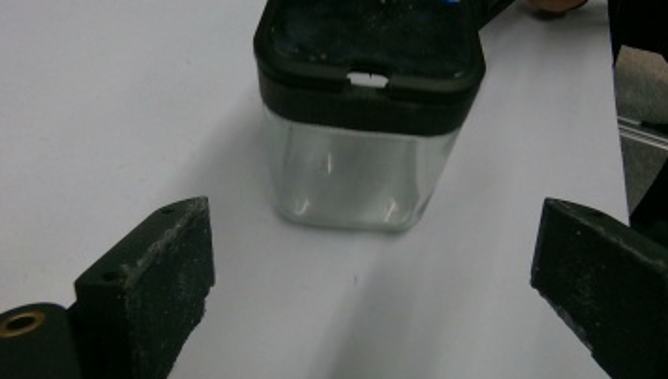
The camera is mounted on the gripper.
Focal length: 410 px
<question>Compute the depth of the point at (196, 308) in camera coordinates. (in centimetres) Round it. Answer in JSON.</question>
<answer>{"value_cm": 9}</answer>
<question>Compute the depth of the point at (576, 111) in camera coordinates. (in centimetres) Round it. Answer in JSON.</question>
<answer>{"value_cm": 25}</answer>
<question>Compute the depth of the point at (475, 2) in camera coordinates. (in centimetres) Round it. Answer in JSON.</question>
<answer>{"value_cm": 21}</answer>
<question>Compute the depth of the point at (169, 316) in camera coordinates. (in centimetres) Round it. Answer in JSON.</question>
<answer>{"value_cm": 7}</answer>
<question>Compute the depth of the point at (30, 194) in camera coordinates. (in centimetres) Round it. Answer in JSON.</question>
<answer>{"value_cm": 19}</answer>
<question>Compute the depth of the point at (83, 244) in camera coordinates. (in centimetres) Round it. Answer in JSON.</question>
<answer>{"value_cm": 18}</answer>
<question>How much distance separates the camera from the point at (563, 85)? (in centimetres) Round it. Answer in JSON.</question>
<answer>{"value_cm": 27}</answer>
<question>What is the true 3D distance from the point at (169, 316) to the point at (196, 308)? (in centimetres) Round it. Answer in JSON.</question>
<answer>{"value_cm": 1}</answer>
